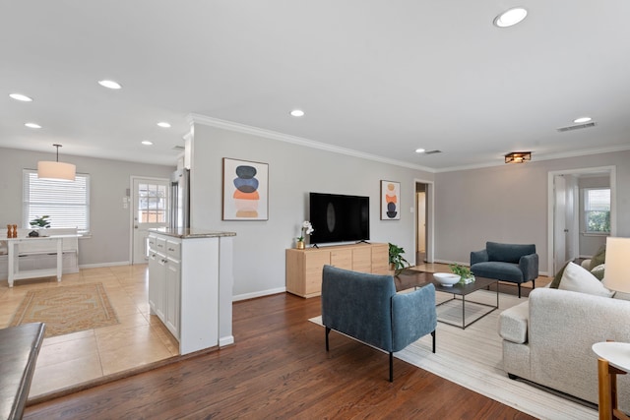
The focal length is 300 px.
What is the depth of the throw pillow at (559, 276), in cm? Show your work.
Opposite edges: (567, 261), (552, 288)
True size ≈ 26.0 cm
Size in pixels = √((567 − 552)² + (288 − 261)²) = 31 px
Depth = focal length × true size ÷ size in pixels = 300 × 26.0 ÷ 31 = 251.6 cm
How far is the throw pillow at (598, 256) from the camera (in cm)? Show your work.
Opposite edges: (605, 247), (589, 268)
True size ≈ 27.2 cm
Size in pixels = √((605 − 589)² + (268 − 247)²) = 26 px
Depth = focal length × true size ÷ size in pixels = 300 × 27.2 ÷ 26 = 313.8 cm
